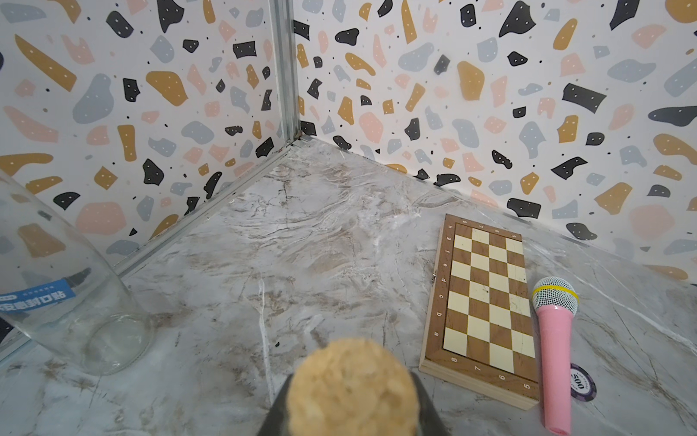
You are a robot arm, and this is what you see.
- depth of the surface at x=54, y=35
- ~32.6 centimeters
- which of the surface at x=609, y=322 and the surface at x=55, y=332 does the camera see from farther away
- The surface at x=609, y=322
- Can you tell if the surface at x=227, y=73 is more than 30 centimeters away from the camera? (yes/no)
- Yes
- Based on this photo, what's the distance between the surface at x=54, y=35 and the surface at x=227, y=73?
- ~22.5 centimeters
